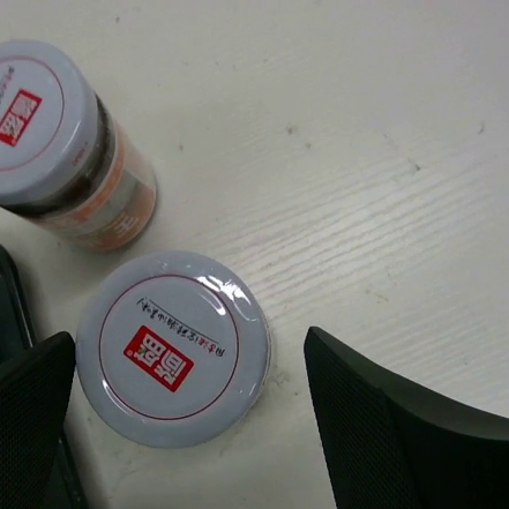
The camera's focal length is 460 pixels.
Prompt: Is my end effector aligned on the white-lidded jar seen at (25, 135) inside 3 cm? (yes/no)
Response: No

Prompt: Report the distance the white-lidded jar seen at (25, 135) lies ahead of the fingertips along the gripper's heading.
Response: Around 64 mm forward.

